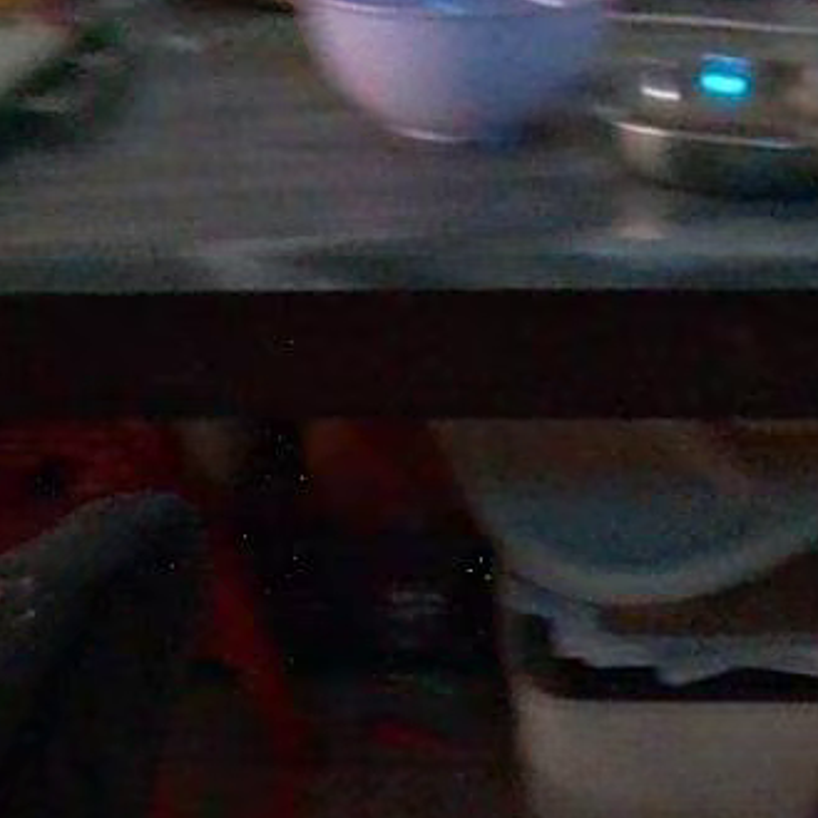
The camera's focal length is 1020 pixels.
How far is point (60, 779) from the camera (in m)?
0.07
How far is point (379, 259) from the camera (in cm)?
35.9
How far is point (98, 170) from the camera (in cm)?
42.7
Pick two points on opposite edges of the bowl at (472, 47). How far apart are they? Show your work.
Real span ~ 12.5 cm
Edge pixels: (312, 47), (597, 47)
Span in the image = 597 - 312 = 285 px
